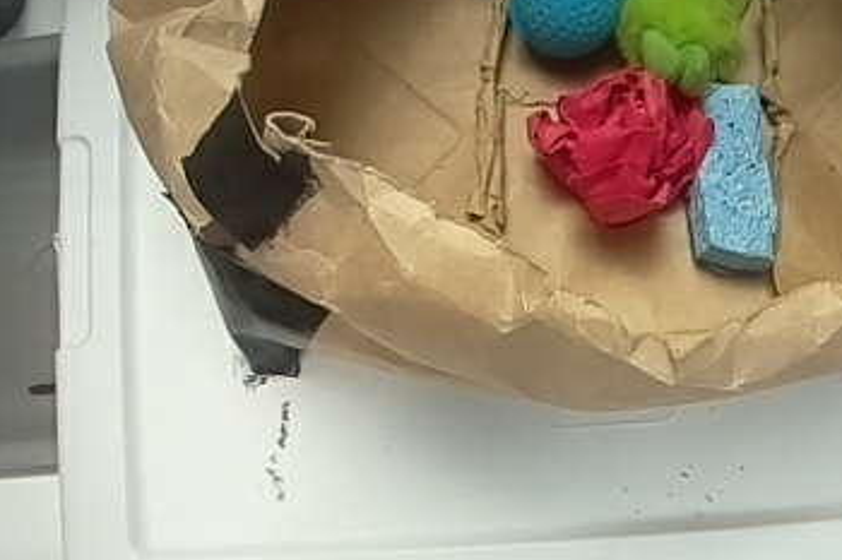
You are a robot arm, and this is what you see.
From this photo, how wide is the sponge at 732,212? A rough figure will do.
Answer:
Somewhere near 27 millimetres.
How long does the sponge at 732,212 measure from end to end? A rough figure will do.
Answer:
Looks like 67 millimetres.
